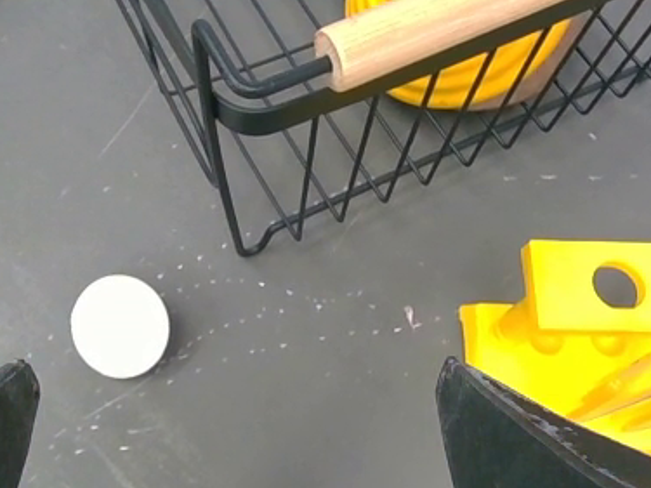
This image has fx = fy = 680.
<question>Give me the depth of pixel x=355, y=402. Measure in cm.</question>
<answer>34.9</answer>
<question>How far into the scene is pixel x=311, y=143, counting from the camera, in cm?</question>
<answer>27.8</answer>
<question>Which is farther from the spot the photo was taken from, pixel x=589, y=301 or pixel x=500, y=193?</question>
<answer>pixel x=500, y=193</answer>
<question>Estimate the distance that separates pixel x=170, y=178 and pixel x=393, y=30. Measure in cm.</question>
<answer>22.7</answer>
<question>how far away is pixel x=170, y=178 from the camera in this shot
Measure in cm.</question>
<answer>39.3</answer>
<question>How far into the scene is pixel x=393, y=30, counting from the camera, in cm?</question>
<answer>19.4</answer>
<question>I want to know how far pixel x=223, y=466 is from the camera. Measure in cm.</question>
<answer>32.9</answer>
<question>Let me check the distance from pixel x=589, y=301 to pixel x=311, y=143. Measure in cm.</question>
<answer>12.9</answer>
